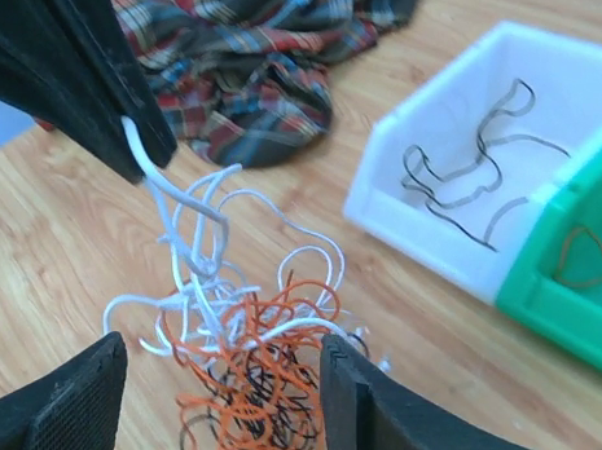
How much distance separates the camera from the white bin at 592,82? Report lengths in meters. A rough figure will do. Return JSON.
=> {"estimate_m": 0.37}
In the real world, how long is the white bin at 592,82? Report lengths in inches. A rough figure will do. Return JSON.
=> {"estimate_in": 7}
